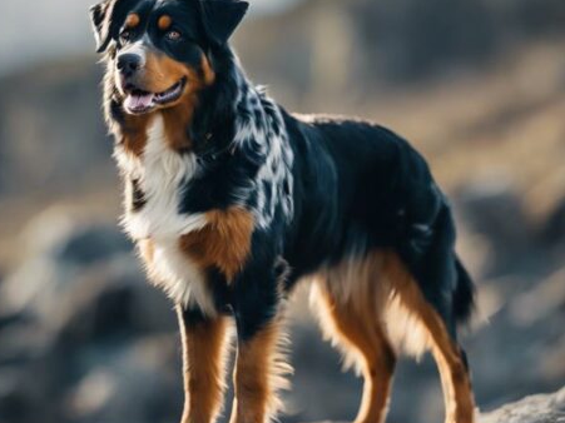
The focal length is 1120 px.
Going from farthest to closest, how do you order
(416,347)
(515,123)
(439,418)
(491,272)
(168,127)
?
(515,123) → (491,272) → (439,418) → (416,347) → (168,127)

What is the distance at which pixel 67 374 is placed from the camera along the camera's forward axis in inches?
929

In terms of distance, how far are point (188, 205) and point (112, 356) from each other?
1759 cm

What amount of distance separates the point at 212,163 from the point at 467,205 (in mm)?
26053

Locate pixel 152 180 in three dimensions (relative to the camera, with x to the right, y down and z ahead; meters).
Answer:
(-0.78, -0.18, 6.69)

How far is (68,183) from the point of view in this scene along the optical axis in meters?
70.1

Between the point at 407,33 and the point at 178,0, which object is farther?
the point at 407,33

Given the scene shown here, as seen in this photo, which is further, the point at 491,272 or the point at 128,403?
the point at 491,272

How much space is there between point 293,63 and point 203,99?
59604mm

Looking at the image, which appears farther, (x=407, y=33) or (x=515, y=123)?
(x=407, y=33)

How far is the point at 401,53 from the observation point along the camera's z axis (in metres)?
59.5

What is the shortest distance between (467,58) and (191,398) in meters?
51.7

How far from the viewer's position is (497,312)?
82.2ft

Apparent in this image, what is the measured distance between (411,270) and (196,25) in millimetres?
2272

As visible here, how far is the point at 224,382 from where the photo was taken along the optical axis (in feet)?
22.7

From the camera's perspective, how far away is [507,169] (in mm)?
37112

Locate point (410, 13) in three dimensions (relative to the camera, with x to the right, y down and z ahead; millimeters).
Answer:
(6825, -10609, 59850)

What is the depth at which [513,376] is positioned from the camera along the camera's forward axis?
22476mm

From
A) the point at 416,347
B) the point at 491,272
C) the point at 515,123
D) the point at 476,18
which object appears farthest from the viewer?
the point at 476,18

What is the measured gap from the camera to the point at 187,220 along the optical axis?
6.43 meters

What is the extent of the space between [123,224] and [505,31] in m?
51.0

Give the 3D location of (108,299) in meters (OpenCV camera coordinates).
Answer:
(-3.80, 1.93, 24.37)

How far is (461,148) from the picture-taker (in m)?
44.4
